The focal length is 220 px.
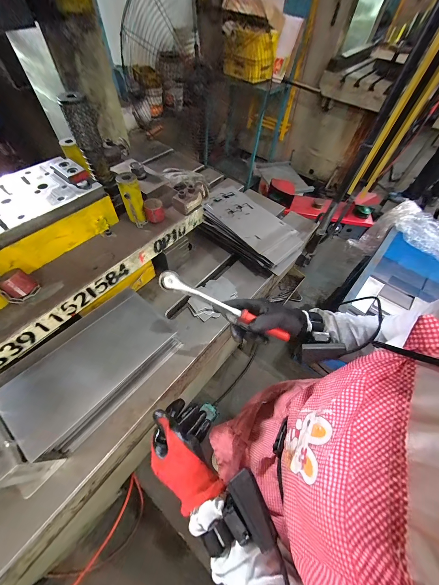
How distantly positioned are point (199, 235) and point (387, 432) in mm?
604

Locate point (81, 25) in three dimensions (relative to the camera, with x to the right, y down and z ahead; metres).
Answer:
(-0.392, -0.759, 0.630)

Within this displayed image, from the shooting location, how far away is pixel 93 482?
400 millimetres

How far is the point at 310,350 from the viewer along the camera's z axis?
0.343 meters

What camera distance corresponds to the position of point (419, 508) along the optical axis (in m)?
0.146

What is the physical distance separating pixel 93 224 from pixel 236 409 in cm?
123.1

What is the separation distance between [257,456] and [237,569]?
0.455ft

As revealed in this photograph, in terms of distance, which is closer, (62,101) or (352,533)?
(352,533)

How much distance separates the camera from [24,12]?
563mm

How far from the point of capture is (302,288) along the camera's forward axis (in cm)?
187.3

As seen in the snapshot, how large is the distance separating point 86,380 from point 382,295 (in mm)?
1575

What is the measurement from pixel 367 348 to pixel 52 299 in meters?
0.538

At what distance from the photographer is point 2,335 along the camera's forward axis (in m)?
0.348

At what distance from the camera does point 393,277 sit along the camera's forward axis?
4.781 feet

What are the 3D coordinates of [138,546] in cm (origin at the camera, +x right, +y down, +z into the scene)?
(-39.5, 123.4, 107.6)

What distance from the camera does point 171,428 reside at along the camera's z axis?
12.29 inches

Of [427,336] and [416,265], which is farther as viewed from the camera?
[416,265]

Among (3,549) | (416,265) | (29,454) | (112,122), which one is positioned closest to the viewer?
(29,454)

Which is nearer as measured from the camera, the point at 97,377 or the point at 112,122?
the point at 97,377

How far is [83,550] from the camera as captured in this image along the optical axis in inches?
40.57

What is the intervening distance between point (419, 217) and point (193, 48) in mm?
1565

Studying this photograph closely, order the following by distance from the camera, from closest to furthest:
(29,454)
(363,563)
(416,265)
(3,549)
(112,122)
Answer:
(363,563), (29,454), (3,549), (112,122), (416,265)

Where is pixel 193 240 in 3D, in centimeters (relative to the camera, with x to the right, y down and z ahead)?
(-8.1, -16.3, 68.9)
